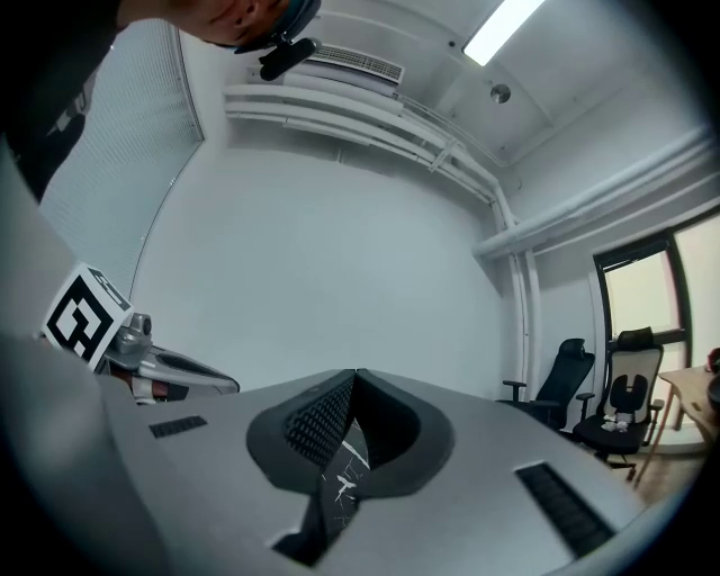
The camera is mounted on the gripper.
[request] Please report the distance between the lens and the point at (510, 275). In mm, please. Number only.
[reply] 1609
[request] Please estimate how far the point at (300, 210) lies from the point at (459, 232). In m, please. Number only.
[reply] 1.677
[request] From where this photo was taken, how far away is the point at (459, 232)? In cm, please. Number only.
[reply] 172.4
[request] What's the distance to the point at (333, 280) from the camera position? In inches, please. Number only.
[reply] 45.5
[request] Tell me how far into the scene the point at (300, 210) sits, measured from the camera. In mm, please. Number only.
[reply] 1199
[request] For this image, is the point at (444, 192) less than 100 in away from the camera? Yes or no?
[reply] Yes.
